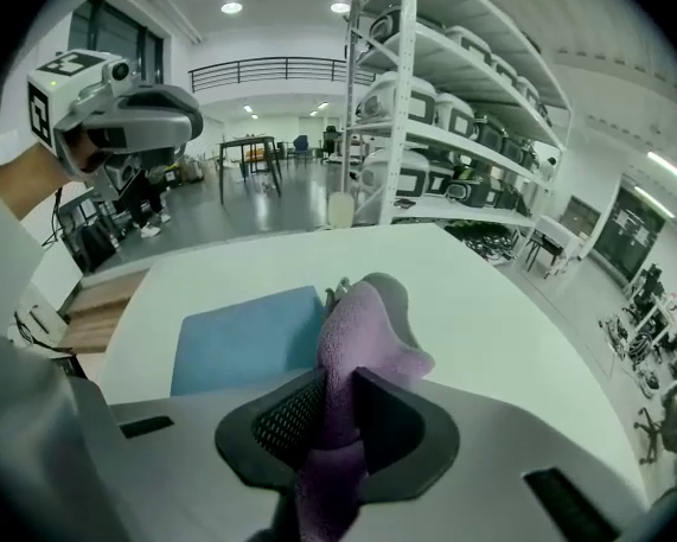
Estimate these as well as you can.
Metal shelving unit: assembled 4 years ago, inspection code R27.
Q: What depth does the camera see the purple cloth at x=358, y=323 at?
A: ~4.4in
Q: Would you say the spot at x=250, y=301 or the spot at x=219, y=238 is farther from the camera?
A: The spot at x=219, y=238
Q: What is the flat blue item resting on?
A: The flat blue item is resting on the white table.
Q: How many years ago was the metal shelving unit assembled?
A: The metal shelving unit was assembled 4 years ago.
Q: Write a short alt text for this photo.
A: A gripper holds a purple cloth above a white table in a bright workshop with shelves behind it.
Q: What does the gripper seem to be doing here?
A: It seems to be picking up or moving a piece of fabric over a table.
